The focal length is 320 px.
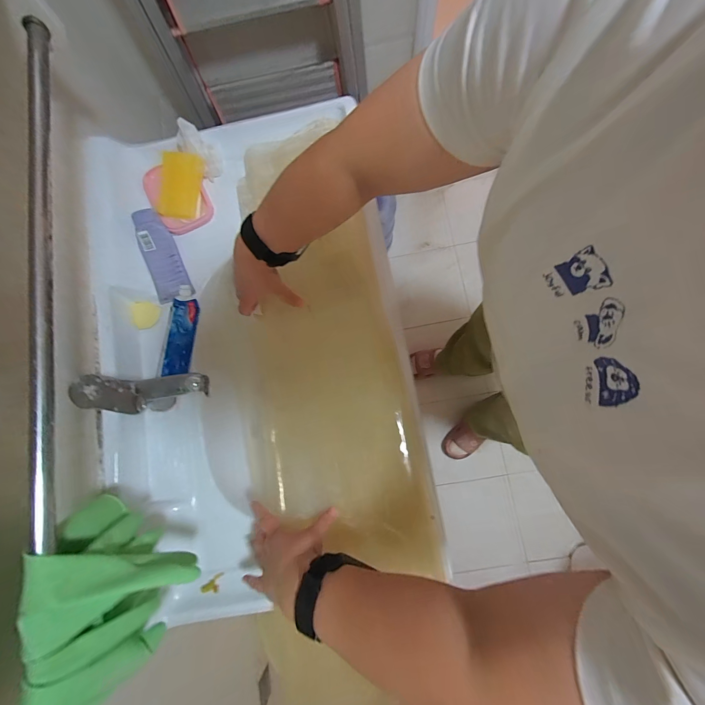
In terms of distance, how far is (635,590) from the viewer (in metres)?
0.16

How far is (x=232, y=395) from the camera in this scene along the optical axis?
0.60 metres

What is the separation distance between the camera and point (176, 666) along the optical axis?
75.1 centimetres

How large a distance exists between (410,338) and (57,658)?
1.15 meters

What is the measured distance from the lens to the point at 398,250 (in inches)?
53.41

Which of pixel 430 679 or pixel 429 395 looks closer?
pixel 430 679

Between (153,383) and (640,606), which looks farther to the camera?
(153,383)

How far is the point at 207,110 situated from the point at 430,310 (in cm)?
95.2

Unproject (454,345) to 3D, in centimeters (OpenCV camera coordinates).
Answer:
(33.8, -2.3, 106.4)

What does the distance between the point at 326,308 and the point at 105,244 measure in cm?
38.9

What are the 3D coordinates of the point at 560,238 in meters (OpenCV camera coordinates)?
(0.134, -0.074, 0.207)

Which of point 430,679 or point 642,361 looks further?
point 430,679

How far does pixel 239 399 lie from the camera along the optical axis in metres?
0.60

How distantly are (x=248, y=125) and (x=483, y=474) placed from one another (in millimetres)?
1270

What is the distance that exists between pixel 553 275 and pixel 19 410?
57.4 centimetres

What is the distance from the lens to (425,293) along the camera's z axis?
1.31 m

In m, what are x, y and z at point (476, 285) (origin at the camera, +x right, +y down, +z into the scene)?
(0.502, -0.271, 1.296)

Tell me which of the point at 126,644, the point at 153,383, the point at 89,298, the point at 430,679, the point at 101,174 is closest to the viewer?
the point at 430,679

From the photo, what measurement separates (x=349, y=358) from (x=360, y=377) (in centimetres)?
4.3

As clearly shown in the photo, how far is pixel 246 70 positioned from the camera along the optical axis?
0.77 metres

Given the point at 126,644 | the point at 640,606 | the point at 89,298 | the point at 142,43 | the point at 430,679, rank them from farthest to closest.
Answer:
the point at 142,43, the point at 89,298, the point at 126,644, the point at 430,679, the point at 640,606

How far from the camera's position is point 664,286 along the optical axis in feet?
0.52

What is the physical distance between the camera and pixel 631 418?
0.603 feet
